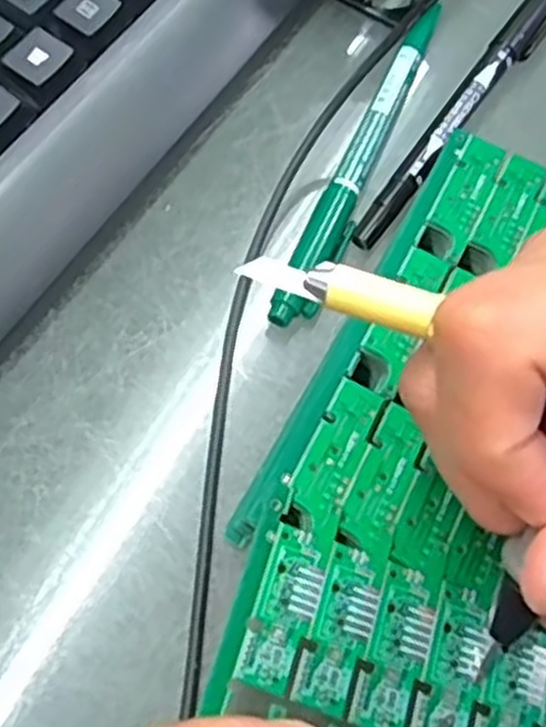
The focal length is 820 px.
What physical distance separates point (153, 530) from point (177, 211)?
98mm

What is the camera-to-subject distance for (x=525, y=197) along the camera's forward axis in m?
0.234

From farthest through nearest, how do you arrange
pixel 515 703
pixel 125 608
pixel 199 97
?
pixel 199 97 → pixel 125 608 → pixel 515 703

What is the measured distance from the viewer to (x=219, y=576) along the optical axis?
0.726 feet

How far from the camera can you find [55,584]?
0.720 feet

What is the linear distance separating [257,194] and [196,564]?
11.5 cm

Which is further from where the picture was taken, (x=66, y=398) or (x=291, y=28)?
(x=291, y=28)

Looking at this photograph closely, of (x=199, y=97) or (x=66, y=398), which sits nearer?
(x=66, y=398)

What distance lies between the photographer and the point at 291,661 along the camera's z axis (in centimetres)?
19.0

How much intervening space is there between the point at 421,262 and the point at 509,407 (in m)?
0.094

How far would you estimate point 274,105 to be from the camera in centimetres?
27.5

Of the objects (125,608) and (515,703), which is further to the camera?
(125,608)

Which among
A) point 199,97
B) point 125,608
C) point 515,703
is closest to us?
point 515,703

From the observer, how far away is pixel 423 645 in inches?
7.56

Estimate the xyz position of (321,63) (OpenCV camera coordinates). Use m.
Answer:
(0.017, -0.109, 0.285)

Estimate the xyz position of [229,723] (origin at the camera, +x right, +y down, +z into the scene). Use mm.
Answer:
(-7, 56, 141)

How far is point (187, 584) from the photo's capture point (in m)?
0.220

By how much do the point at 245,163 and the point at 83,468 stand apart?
0.110m

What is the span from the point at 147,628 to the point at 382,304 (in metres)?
0.110

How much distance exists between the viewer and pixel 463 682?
7.48 inches

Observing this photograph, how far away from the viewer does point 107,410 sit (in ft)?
0.772

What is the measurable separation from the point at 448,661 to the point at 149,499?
0.085m

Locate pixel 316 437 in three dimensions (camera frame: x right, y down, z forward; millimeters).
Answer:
(11, 17, 208)
